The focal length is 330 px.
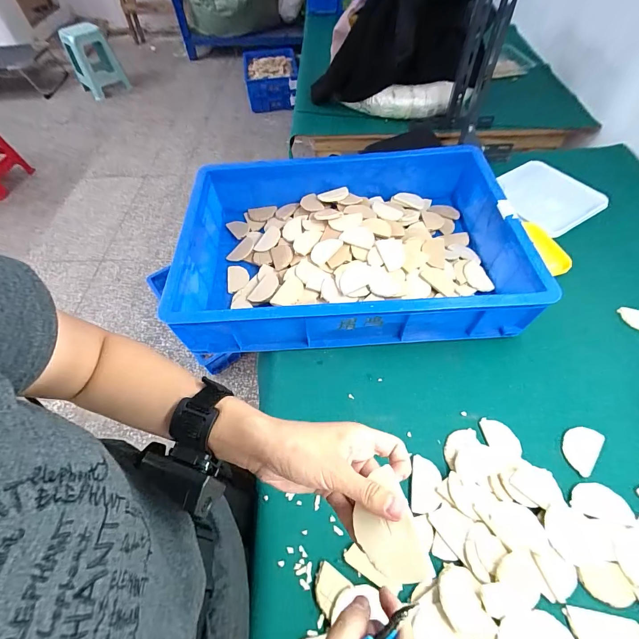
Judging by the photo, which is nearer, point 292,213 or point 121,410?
point 121,410

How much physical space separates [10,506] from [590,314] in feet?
2.61

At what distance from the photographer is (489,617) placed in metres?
0.36

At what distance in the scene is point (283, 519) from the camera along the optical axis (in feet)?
1.45

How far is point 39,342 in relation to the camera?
0.20 meters

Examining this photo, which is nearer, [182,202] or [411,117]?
[411,117]

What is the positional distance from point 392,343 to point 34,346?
0.48m

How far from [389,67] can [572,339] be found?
0.95 m

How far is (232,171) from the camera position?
2.395 feet

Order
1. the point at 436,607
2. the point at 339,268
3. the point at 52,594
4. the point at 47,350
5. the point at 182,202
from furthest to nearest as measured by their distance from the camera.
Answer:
the point at 182,202 > the point at 339,268 > the point at 436,607 > the point at 47,350 > the point at 52,594

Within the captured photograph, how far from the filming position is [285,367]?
22.86 inches

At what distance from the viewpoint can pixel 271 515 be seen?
44.3 cm

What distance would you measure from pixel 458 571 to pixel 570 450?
23.8 centimetres

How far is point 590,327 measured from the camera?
1.972 ft

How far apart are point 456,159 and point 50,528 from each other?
82.7 cm

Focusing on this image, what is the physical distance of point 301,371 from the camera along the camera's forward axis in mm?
577

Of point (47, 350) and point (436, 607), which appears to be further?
point (436, 607)

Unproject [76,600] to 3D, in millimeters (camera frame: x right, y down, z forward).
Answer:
(-108, 125, 147)

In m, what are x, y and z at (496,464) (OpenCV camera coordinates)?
(0.243, 0.199, 0.456)

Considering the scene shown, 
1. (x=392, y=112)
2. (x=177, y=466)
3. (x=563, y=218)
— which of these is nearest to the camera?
(x=177, y=466)

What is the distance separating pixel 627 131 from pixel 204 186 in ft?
3.92

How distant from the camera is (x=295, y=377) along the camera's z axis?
57.4 centimetres

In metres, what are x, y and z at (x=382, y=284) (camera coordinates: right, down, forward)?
(0.111, -0.062, 0.586)
